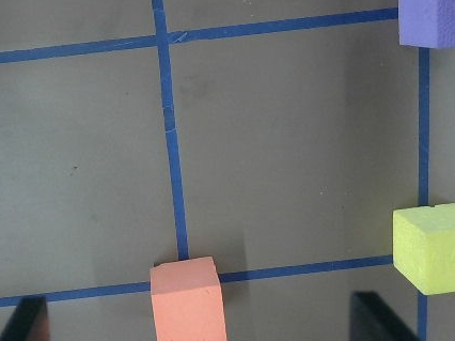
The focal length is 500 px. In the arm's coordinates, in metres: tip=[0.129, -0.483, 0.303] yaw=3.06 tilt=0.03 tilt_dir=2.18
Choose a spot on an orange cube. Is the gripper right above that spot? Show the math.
Orange cube: at (186, 296)
Going straight down, the gripper lands at: (166, 143)
Offset right in the image: about 0.013 m
Offset up in the image: about -0.127 m
Image right, in the arm's axes = (cos(yaw), sin(yaw)) = (cos(3.06), sin(3.06)) = (-0.997, 0.082)
Image up, in the arm's axes = (-sin(yaw), cos(yaw)) = (-0.082, -0.997)
Move = offset right * image right + offset up * image up = 0.013 * (-0.997, 0.082) + (-0.127) * (-0.082, -0.997) = (-0.003, 0.128) m
Goal = tip + move = (0.129, -0.483) + (-0.003, 0.128) = (0.126, -0.355) m
Distance to move = sqrt((-0.003)^2 + 0.128^2) = 0.128 m
Lined up (within 0.02 m)? 0.128 >= 0.02, so no
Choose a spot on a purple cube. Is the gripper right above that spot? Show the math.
Purple cube: at (448, 8)
Going straight down, the gripper lands at: (166, 143)
Offset right in the image: about 0.220 m
Offset up in the image: about 0.112 m
Image right, in the arm's axes = (cos(yaw), sin(yaw)) = (cos(3.06), sin(3.06)) = (-0.997, 0.082)
Image up, in the arm's axes = (-sin(yaw), cos(yaw)) = (-0.082, -0.997)
Move = offset right * image right + offset up * image up = 0.220 * (-0.997, 0.082) + 0.112 * (-0.082, -0.997) = (-0.229, -0.094) m
Goal = tip + move = (0.129, -0.483) + (-0.229, -0.094) = (-0.100, -0.577) m
Distance to move = sqrt((-0.229)^2 + (-0.094)^2) = 0.248 m
Lined up (within 0.02 m)? 0.248 >= 0.02, so no
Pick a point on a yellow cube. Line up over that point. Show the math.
Yellow cube: at (442, 249)
Going straight down, the gripper lands at: (166, 143)
Offset right in the image: about 0.235 m
Offset up in the image: about -0.091 m
Image right, in the arm's axes = (cos(yaw), sin(yaw)) = (cos(3.06), sin(3.06)) = (-0.997, 0.082)
Image up, in the arm's axes = (-sin(yaw), cos(yaw)) = (-0.082, -0.997)
Move = offset right * image right + offset up * image up = 0.235 * (-0.997, 0.082) + (-0.091) * (-0.082, -0.997) = (-0.227, 0.110) m
Goal = tip + move = (0.129, -0.483) + (-0.227, 0.110) = (-0.098, -0.373) m
Distance to move = sqrt((-0.227)^2 + 0.110^2) = 0.252 m
Lined up already (within 0.02 m)? 0.252 >= 0.02, so no
